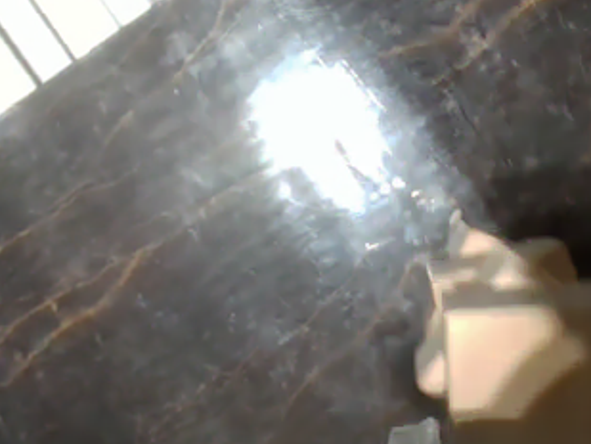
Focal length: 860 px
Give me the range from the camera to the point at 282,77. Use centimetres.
40.1 cm.
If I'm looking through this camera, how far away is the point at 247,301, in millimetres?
409 mm.
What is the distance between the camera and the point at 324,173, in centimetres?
40.0 cm.
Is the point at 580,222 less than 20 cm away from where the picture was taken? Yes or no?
No.
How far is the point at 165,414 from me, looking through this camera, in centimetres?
41.6 cm.
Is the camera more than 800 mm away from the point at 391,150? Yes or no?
No.
